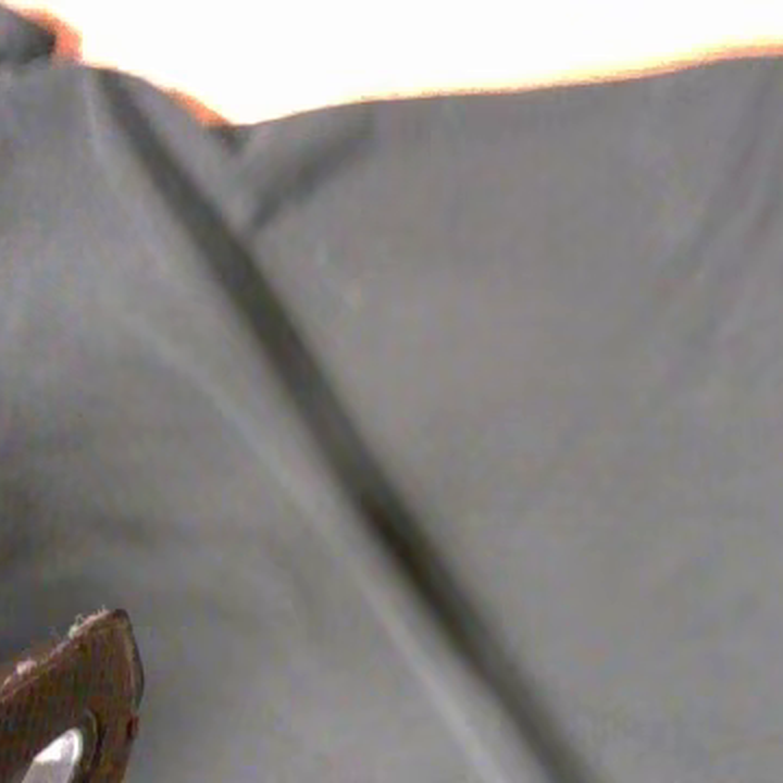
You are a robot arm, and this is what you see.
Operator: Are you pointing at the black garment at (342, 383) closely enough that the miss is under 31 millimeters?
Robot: No
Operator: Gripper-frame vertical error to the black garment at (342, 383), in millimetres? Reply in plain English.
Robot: The gripper should go 43 millimeters down.
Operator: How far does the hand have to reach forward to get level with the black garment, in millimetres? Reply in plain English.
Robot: It's 184 millimeters.
